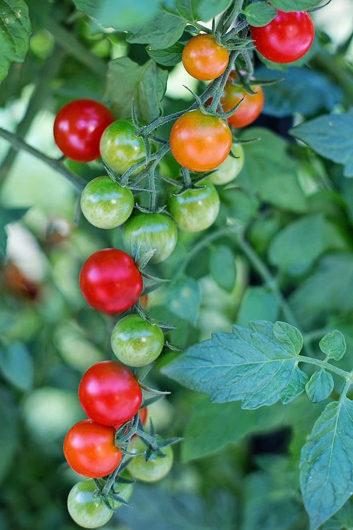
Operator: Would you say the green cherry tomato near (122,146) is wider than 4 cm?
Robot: no
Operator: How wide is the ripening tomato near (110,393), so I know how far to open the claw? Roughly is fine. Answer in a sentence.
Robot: The ripening tomato near (110,393) is roughly 3 cm across.
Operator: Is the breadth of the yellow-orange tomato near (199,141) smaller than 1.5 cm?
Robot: no
